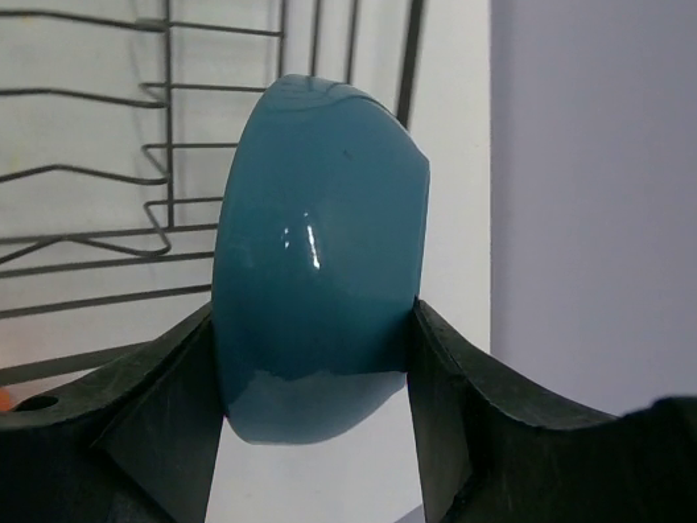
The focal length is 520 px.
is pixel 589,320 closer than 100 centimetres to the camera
Yes.

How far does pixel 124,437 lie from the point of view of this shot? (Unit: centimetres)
I'd estimate 7.5 centimetres.

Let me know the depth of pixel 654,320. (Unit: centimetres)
Depth: 36.1 centimetres.

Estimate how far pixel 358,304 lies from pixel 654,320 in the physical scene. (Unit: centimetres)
About 32.2 centimetres apart.

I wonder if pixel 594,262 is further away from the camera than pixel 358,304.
Yes.

